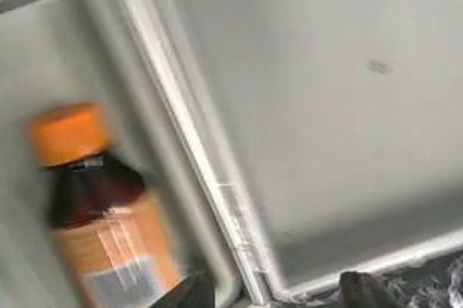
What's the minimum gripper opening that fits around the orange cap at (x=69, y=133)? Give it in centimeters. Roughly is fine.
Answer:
3
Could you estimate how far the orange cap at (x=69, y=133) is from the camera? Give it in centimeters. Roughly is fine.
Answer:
22
